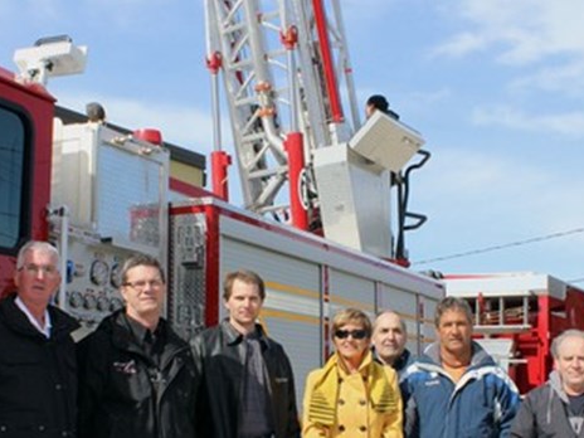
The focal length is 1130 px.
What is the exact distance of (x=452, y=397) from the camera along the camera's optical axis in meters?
4.77

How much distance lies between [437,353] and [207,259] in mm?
1860

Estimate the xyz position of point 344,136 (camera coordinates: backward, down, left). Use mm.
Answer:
(-10698, -778, -493)

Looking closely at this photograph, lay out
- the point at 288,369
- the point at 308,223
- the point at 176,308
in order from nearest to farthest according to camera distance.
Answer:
the point at 288,369, the point at 176,308, the point at 308,223

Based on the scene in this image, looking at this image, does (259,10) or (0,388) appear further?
(259,10)

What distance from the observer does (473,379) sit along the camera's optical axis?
477 centimetres

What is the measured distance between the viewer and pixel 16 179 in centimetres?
501

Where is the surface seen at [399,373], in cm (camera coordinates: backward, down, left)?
(-535, 73, -51)

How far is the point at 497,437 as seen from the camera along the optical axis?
4.85m

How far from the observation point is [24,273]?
14.4 feet

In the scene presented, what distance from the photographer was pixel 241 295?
4.81m

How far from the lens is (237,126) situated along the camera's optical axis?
10826 millimetres

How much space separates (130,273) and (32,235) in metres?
0.73

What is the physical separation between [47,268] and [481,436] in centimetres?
191

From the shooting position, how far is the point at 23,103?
507 centimetres

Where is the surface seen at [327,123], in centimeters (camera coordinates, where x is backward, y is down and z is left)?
(-1064, -89, -34)

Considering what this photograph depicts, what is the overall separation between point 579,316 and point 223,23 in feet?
21.3

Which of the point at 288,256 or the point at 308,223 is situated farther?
the point at 308,223

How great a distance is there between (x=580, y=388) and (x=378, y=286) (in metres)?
3.91

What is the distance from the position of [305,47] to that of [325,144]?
92cm

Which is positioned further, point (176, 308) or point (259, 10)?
point (259, 10)

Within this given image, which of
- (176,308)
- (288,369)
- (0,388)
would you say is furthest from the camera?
(176,308)

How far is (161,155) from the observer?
254 inches
